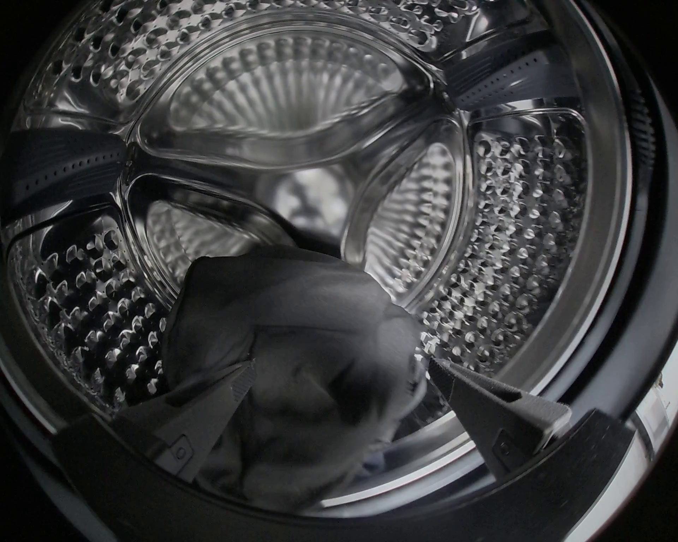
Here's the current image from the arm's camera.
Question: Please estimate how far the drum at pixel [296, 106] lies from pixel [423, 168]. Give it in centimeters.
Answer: ~17.6 cm

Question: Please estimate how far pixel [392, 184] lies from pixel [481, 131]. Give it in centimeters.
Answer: ~17.9 cm

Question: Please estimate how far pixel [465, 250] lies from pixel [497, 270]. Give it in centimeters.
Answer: ~6.9 cm

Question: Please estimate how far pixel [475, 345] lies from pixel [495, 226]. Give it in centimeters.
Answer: ~17.5 cm

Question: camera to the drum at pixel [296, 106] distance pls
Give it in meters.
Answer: ~0.139 m

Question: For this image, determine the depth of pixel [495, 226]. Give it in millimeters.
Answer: ~212 mm

